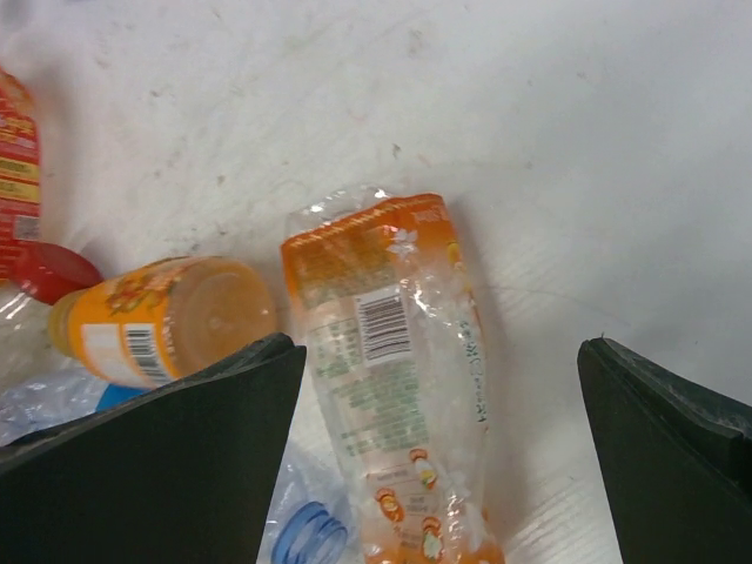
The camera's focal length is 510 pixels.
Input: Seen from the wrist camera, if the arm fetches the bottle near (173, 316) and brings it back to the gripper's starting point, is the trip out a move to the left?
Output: Yes
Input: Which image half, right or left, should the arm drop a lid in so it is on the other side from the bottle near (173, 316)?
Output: Right
